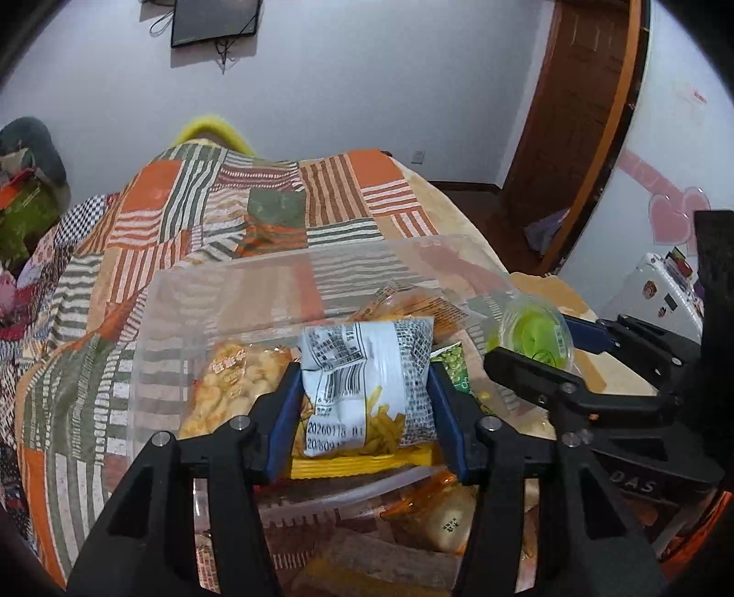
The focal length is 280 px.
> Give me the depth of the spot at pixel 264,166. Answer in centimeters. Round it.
63 centimeters
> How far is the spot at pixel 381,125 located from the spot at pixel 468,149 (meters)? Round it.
0.74 meters
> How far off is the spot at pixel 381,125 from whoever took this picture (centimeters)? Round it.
142 centimeters
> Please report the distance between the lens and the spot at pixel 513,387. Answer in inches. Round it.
4 inches
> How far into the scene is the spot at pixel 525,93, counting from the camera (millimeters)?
1463 millimeters
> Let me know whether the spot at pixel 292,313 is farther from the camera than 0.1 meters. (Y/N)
Y
